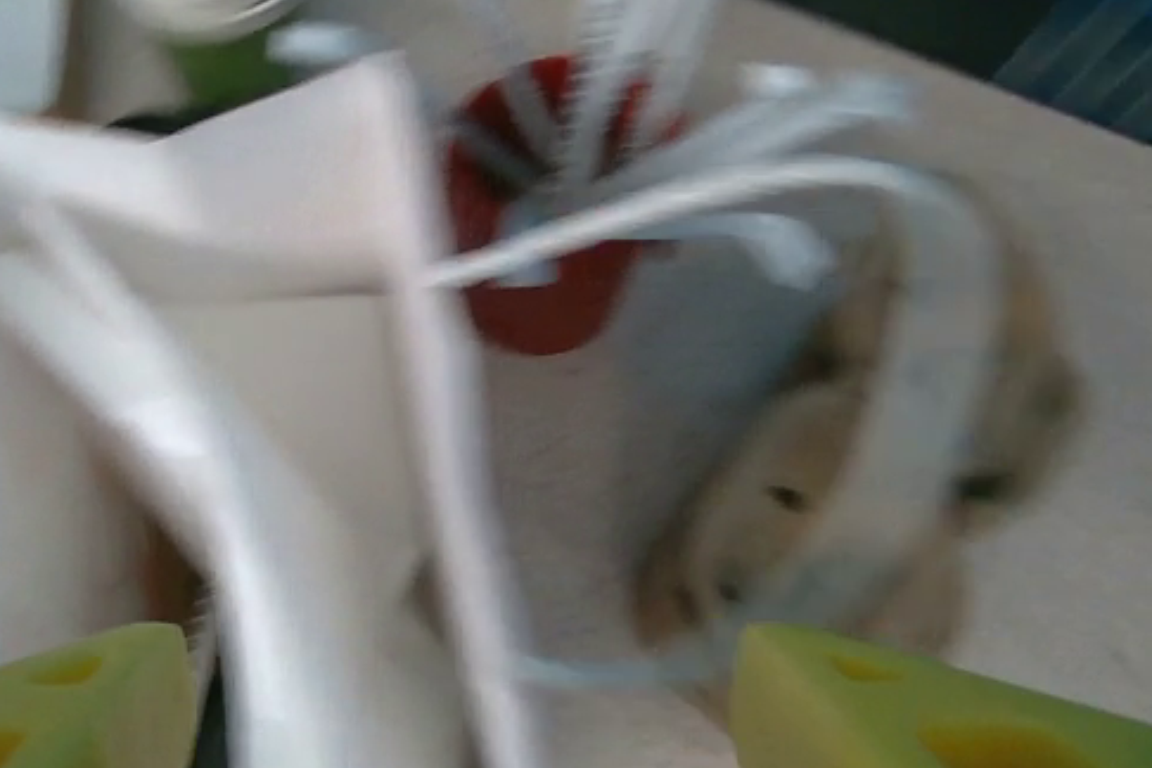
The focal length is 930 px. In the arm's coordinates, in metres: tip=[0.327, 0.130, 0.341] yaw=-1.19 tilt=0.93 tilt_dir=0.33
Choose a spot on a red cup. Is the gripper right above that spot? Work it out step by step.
Red cup: at (555, 316)
Going straight down, the gripper lands at: (407, 761)
Offset right in the picture ≈ 0.065 m
Offset up in the picture ≈ 0.185 m
Picture right, in the arm's axes = (cos(yaw), sin(yaw)) = (cos(-1.19), sin(-1.19)) = (0.372, -0.928)
Picture up, in the arm's axes = (-sin(yaw), cos(yaw)) = (0.928, 0.372)
Move = offset right · picture right + offset up · picture up = 0.065 · (0.372, -0.928) + 0.185 · (0.928, 0.372) = (0.196, 0.008) m
Goal = tip + move = (0.327, 0.130) + (0.196, 0.008) = (0.523, 0.138) m
Length of the move = √(0.196² + 0.008²) = 0.196 m
Lined up (within 0.02 m)? 0.196 ≥ 0.02, so no
